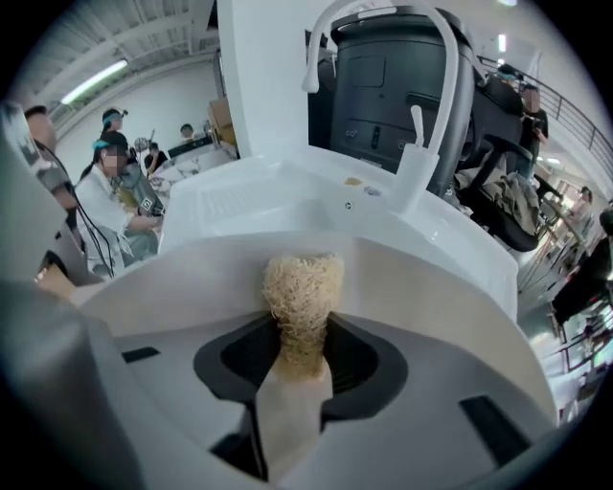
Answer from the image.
1. The spot at [235, 246] vs the spot at [181, 225]: is the first one nearer the camera?
yes
2. The spot at [246, 244] vs the spot at [391, 238]: is the first one nearer the camera?
yes
3. The spot at [226, 201] vs the spot at [275, 284]: is the first one nearer the camera?
no
4. The spot at [350, 187]: less than 0.41 meters from camera?
yes
